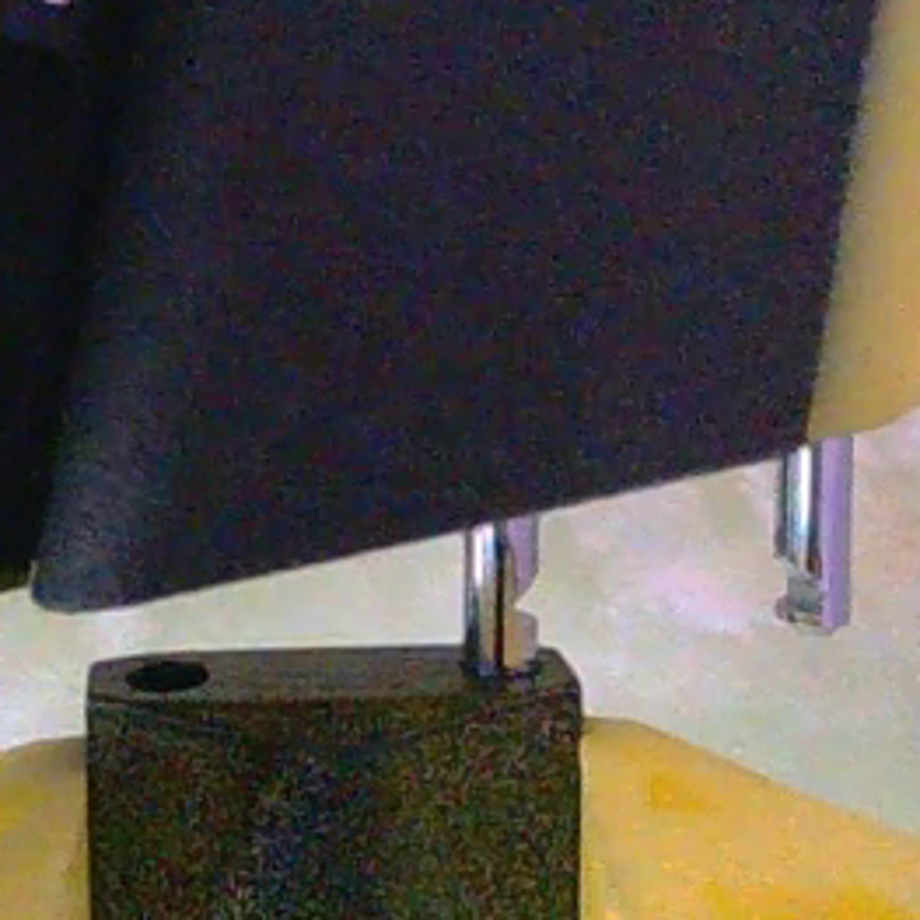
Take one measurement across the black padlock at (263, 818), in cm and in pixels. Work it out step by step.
True size ≈ 2.8 cm
Endpoints: (89, 818), (578, 818)
Apparent size = 578 - 89 = 489 px
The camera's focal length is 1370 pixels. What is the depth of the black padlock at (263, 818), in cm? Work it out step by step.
Depth = focal length × true size / apparent size = 1370 × 2.8 / 489 = 7.8 cm
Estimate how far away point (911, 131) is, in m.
0.067
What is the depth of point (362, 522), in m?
0.061
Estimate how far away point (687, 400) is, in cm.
6.5
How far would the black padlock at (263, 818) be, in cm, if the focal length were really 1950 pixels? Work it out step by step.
Depth = focal length × true size / apparent size = 1950 × 2.8 / 489 = 11.2 cm
